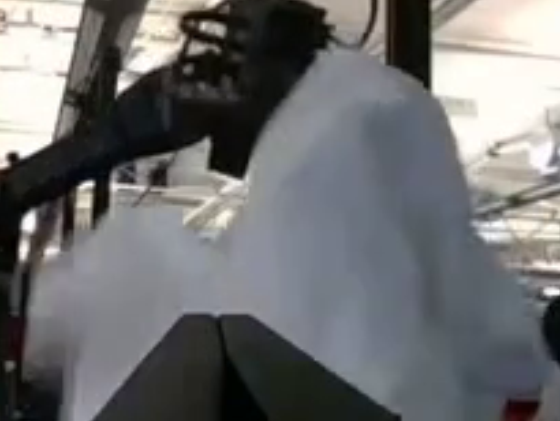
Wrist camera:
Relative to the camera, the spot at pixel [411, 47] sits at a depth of 85 centimetres.
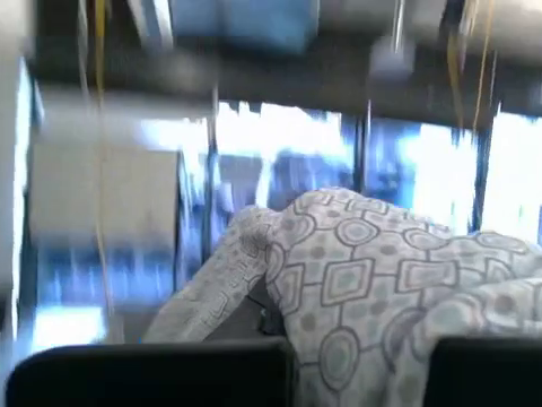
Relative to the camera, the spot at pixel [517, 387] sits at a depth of 4 centimetres.
